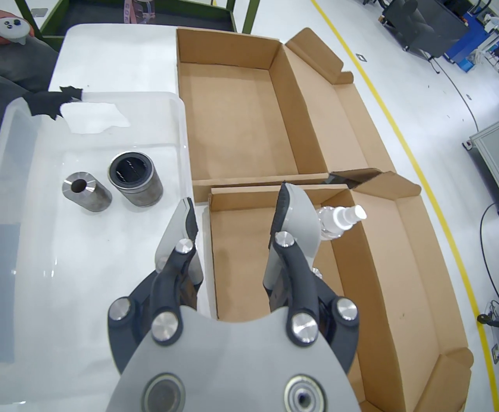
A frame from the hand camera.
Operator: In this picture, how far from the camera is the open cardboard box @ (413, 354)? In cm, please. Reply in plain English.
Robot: Looking through the camera, the open cardboard box @ (413, 354) is about 23.5 cm away.
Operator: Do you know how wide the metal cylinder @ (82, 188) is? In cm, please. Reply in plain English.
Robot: Measured across, the metal cylinder @ (82, 188) comes to 3.8 cm.
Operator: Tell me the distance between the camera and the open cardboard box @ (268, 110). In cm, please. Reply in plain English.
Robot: The picture puts the open cardboard box @ (268, 110) at a depth of 38.7 cm.
